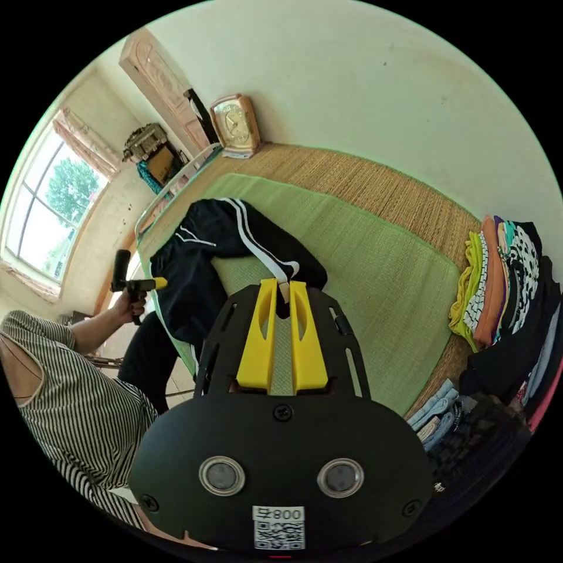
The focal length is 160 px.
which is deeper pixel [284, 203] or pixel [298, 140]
pixel [298, 140]
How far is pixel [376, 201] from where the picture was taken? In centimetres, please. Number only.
41.4
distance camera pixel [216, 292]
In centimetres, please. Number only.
45.1
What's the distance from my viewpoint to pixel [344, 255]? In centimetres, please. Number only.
39.9
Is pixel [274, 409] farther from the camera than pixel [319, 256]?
no
